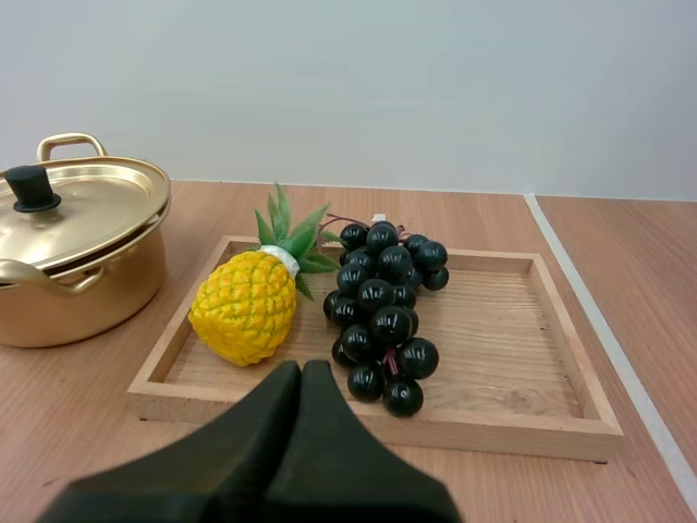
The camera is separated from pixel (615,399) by 10.0 inches.
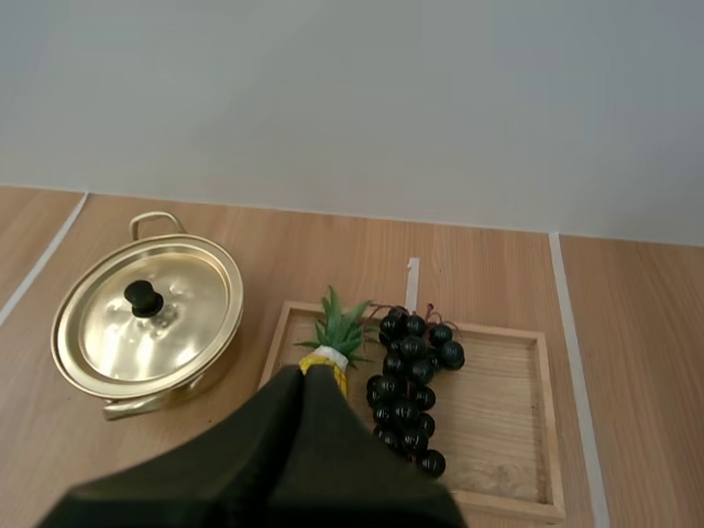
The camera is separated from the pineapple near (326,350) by 14.6 inches.
